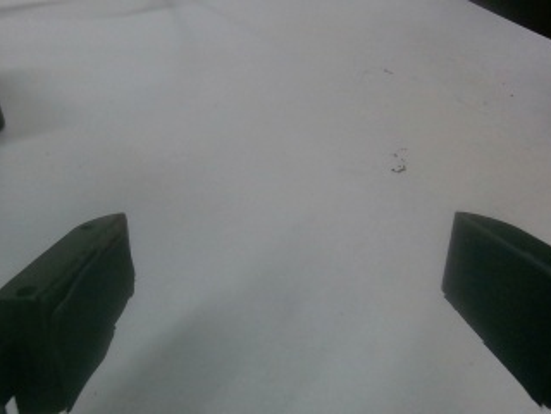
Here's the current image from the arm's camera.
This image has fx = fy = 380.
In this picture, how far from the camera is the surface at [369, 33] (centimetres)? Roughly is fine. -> 37 cm.
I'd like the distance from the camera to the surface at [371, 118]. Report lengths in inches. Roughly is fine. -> 11 in.
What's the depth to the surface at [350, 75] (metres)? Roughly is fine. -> 0.30 m.
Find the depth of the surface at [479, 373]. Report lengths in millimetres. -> 156 mm.
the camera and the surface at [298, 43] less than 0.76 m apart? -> Yep.
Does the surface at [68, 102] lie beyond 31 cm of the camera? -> Nope.
